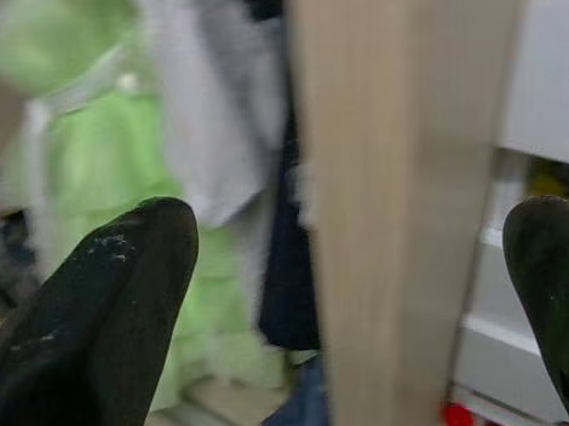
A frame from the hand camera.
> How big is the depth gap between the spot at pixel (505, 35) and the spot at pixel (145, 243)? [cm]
Approximately 25.8 cm.
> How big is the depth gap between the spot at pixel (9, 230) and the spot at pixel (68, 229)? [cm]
Approximately 22.0 cm.
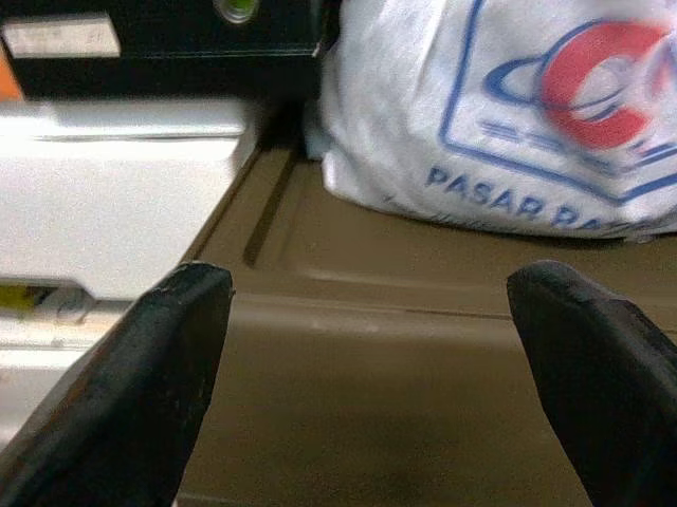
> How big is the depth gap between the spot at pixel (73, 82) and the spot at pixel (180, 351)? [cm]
Approximately 20.2 cm.
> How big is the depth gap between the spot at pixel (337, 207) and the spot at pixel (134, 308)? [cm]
Approximately 23.7 cm.
